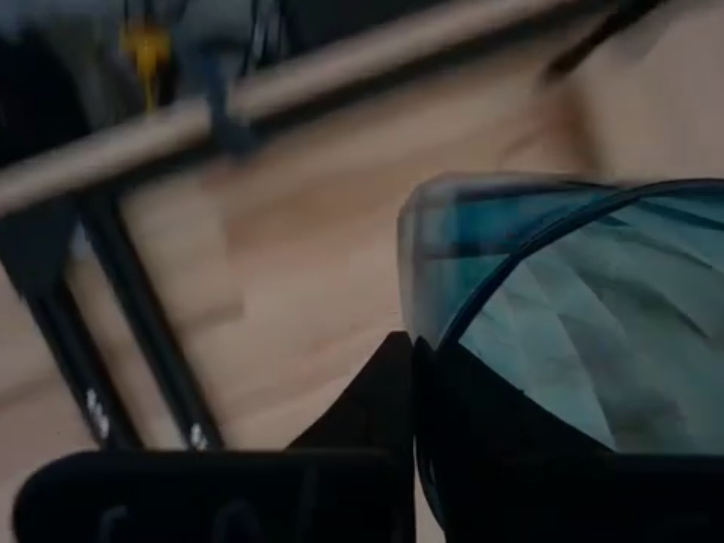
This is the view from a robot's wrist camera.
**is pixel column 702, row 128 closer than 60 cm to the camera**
yes

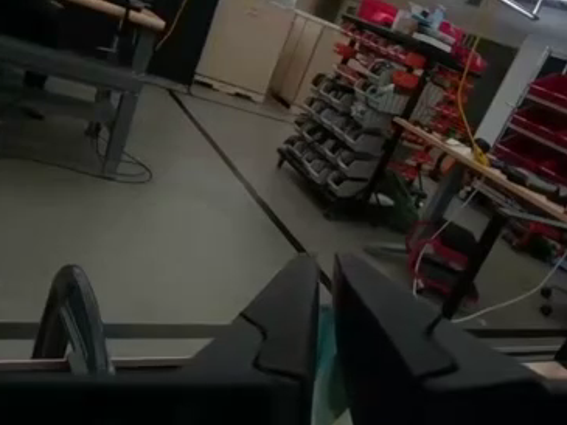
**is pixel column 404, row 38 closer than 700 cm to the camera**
yes

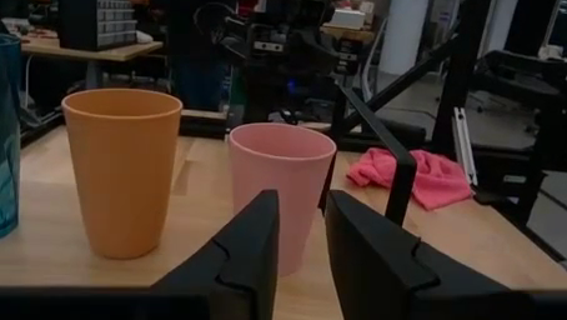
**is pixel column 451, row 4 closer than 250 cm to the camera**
no

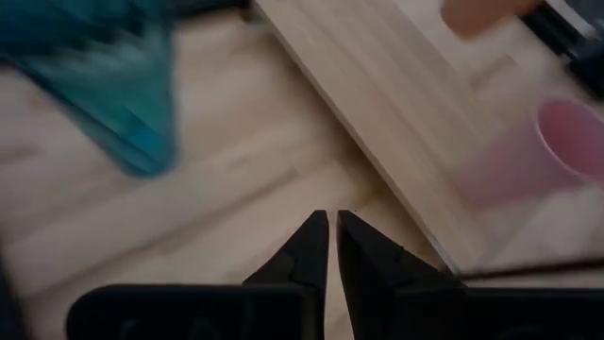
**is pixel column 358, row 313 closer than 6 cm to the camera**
no

